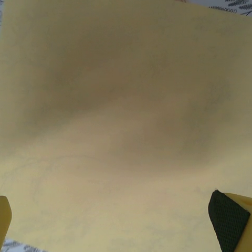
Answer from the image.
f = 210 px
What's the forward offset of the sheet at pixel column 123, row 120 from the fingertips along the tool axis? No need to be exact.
0.06m

